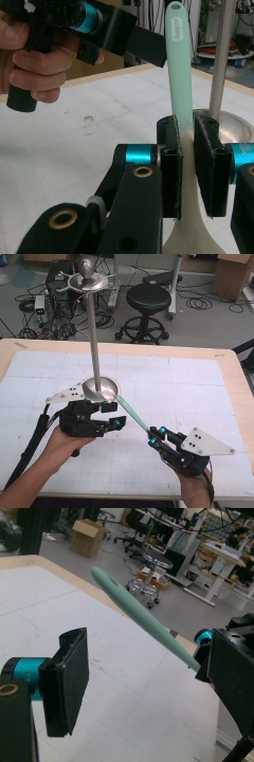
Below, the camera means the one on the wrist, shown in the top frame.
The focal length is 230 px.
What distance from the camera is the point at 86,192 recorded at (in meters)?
0.283

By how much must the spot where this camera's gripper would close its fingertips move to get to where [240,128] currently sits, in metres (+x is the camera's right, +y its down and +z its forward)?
(0.164, -0.006, 0.250)

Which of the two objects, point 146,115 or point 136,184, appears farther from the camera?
point 146,115

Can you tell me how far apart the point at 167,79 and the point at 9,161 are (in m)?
0.409

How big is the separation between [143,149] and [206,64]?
293.2 cm

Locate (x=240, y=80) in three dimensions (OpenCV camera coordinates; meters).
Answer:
(1.208, -0.491, 2.292)

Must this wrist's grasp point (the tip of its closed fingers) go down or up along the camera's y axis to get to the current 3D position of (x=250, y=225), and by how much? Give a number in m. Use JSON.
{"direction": "down", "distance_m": 0.019}

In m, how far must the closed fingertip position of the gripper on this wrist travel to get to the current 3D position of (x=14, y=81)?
0.178

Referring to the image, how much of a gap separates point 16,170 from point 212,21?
3073mm

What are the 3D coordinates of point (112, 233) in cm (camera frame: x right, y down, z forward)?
(-0.3, 2.2, 4.8)

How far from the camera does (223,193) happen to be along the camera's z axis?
73 mm

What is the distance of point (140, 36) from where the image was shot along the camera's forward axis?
0.616 feet

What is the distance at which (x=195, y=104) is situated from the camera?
467 mm

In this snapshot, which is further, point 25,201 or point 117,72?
point 117,72

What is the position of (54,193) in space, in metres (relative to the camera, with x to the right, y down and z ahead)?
(-0.085, 0.079, 0.288)

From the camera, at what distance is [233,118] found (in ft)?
1.270

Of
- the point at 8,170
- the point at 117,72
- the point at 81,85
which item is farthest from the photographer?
the point at 117,72

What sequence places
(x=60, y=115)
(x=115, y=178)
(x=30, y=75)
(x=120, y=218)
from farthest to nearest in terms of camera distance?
(x=60, y=115)
(x=30, y=75)
(x=115, y=178)
(x=120, y=218)

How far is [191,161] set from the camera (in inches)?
3.97

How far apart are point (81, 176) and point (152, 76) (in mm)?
398

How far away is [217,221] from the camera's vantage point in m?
0.228

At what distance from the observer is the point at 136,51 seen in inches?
7.68

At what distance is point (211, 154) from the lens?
73 millimetres

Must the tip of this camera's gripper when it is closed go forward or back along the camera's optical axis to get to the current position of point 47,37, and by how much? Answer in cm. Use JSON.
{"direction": "forward", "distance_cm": 10.6}

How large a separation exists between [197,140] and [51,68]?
0.170m

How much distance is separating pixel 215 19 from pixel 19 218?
312.1 cm

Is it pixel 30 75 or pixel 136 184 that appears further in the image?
pixel 30 75
